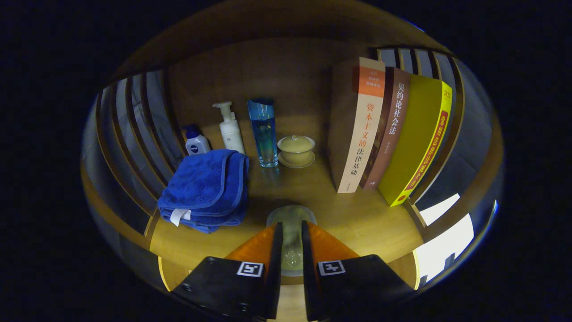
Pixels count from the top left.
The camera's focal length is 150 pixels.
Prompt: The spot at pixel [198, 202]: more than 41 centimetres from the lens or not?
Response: Nope

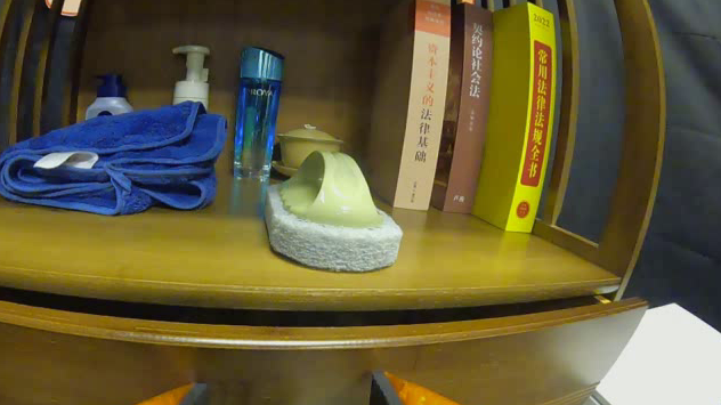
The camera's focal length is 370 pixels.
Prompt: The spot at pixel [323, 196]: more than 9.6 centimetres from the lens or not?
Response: Yep

